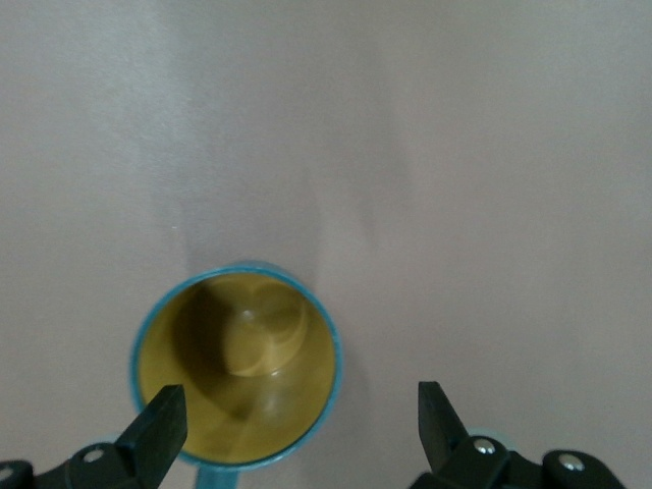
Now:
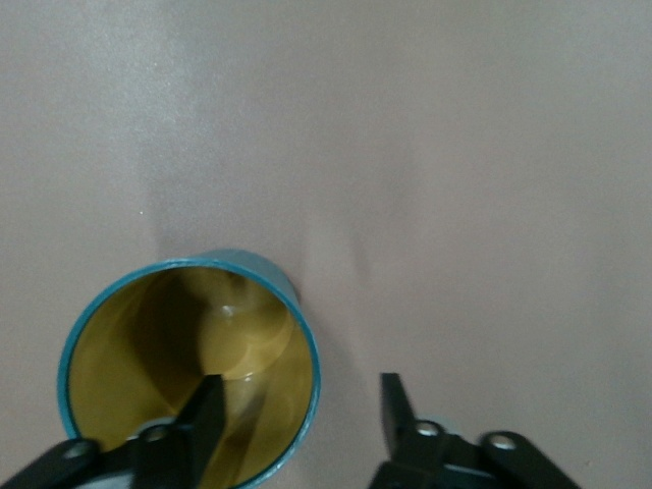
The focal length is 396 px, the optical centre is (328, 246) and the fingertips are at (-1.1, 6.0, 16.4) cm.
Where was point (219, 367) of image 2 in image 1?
[242, 365]
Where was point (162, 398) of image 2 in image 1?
[201, 394]
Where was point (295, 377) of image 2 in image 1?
[313, 369]
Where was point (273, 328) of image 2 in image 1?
[290, 329]
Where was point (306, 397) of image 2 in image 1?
[326, 388]
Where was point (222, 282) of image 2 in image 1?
[245, 287]
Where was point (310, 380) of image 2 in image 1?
[331, 372]
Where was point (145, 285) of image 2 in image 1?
[182, 296]
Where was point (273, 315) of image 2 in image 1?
[290, 317]
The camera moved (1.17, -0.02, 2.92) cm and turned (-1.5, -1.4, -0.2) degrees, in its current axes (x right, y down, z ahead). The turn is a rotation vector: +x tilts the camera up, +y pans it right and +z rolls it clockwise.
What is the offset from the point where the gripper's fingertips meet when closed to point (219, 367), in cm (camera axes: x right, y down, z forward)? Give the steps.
Same point in image 1: (242, 365)
Lens distortion: small
Corrected for the turn = (242, 365) rotated by (1.5, 1.4, 0.2) degrees = (252, 353)
Shift in x = 252 - 219 = 33 px
Pixels from centre = 252 - 328 = -76 px
Depth = (focal length * move right - pixels from centre * move ahead) / shift = (396 * 1.17 - (-76) * 2.92) / 33 = (463.32 - (-221.92)) / 33 = 685.24 / 33 = 20.8 cm
Right of the camera = (x - centre x) * depth / focal length = (219 - 328) * 20.8 / 396 = -5.7 cm
Down from the camera = (y - centre y) * depth / focal length = (367 - 246) * 20.8 / 396 = 6.4 cm
From the fingertips = (right, down, depth) - fingertips = (-5.7, 6.4, 20.8) - (-1.1, 6.0, 16.4) = (-4.6, 0.4, 4.4) cm
Is that point where the fingertips would close? no
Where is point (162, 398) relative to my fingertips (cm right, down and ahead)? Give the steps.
Same point in image 1: (201, 394)
Lens distortion: small
Corrected for the turn = (201, 394) rotated by (1.5, 1.4, 0.2) degrees = (212, 381)
Shift in x = 212 - 162 = 50 px
Pixels from centre = 212 - 328 = -116 px
Depth = (focal length * move right - pixels from centre * move ahead) / shift = (396 * 1.17 - (-116) * 2.92) / 50 = (463.32 - (-338.72)) / 50 = 802.04 / 50 = 16.0 cm
Right of the camera = (x - centre x) * depth / focal length = (162 - 328) * 16.0 / 396 = -6.7 cm
Down from the camera = (y - centre y) * depth / focal length = (398 - 246) * 16.0 / 396 = 6.1 cm
From the fingertips = (right, down, depth) - fingertips = (-6.7, 6.1, 16.0) - (-1.1, 6.0, 16.4) = (-5.6, 0.1, -0.4) cm
Is that point where the fingertips would close? no
